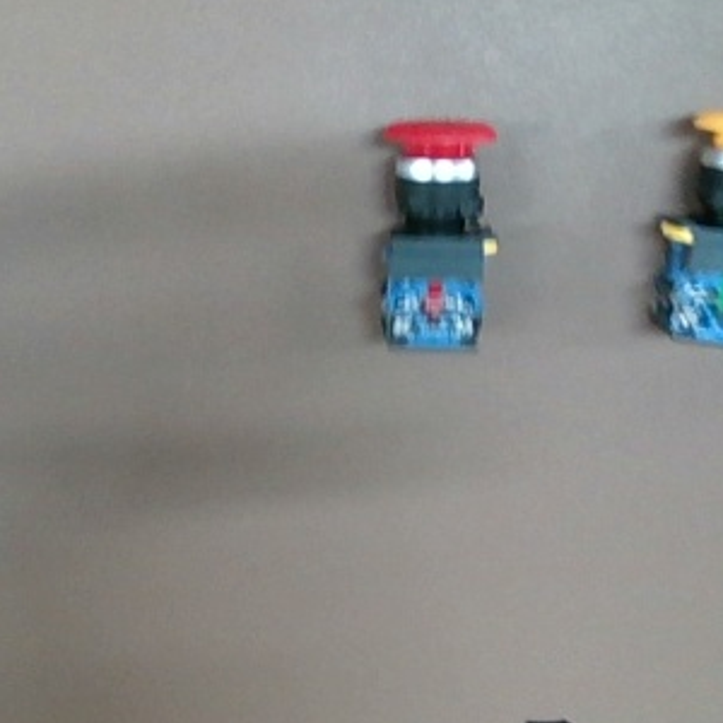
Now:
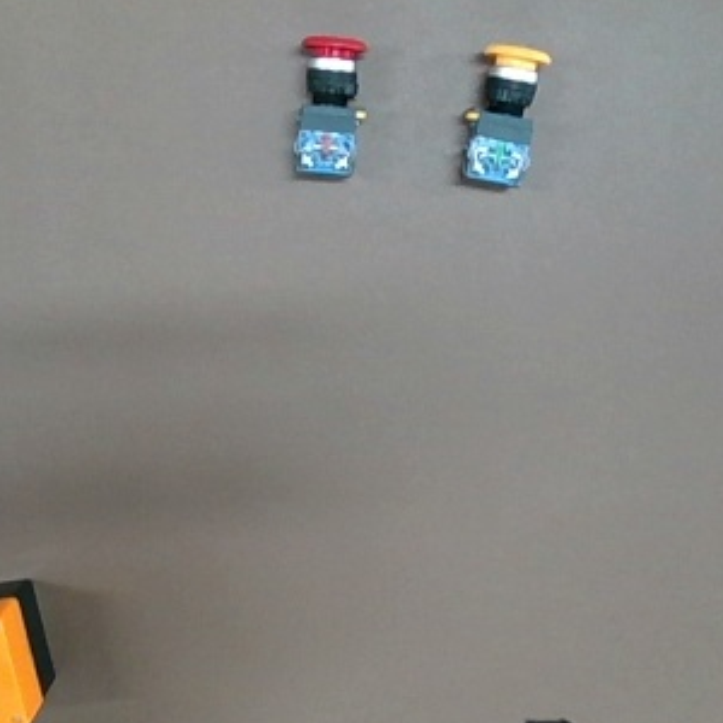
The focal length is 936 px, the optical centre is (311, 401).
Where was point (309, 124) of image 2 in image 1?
[406, 268]
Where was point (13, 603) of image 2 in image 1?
out of view
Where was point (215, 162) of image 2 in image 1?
[253, 325]
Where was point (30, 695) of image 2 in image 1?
out of view
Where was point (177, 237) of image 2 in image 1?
[202, 441]
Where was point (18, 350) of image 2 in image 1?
out of view
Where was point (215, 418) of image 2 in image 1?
[282, 690]
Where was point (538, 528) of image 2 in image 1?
out of view
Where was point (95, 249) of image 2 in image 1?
[78, 466]
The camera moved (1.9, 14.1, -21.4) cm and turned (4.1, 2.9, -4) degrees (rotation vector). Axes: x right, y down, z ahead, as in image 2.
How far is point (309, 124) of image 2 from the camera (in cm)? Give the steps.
Same point in image 1: (406, 268)
Lens distortion: small
Without the rotation = (406, 268) rotated by (-4.1, -2.9, 4) degrees = (364, 341)
Shift in y = 341 − 124 = 217 px
Pixels from centre = 341 − 401 = -60 px
Depth = (focal length × move down − pixels from centre × move ahead) ÷ shift = (936 × 14.1 − (-60) × (-21.4)) ÷ 217 = (13197.6 − 1284) ÷ 217 = 11913.6 ÷ 217 = 54.9 cm
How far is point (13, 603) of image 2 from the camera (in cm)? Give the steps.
Same point in image 1: out of view, so can't triangulate
Depth ≈ 60.2 cm
